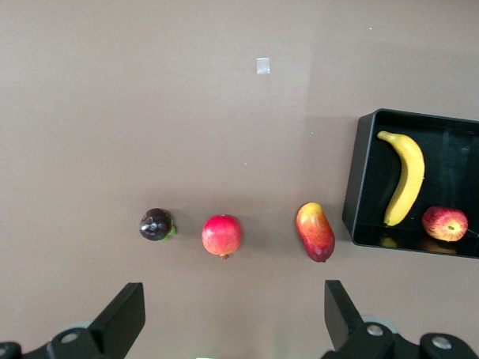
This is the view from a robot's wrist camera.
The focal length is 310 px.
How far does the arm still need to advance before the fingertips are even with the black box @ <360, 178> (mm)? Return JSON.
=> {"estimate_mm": 380}
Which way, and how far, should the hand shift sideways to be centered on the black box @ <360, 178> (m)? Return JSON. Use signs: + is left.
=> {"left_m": -0.195}
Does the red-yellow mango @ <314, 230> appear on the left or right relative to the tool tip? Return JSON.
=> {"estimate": "right"}
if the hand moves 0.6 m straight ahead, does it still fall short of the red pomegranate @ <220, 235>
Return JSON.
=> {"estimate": false}
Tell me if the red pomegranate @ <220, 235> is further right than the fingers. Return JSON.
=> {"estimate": false}
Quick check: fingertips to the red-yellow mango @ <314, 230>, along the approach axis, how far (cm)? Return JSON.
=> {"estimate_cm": 41.3}
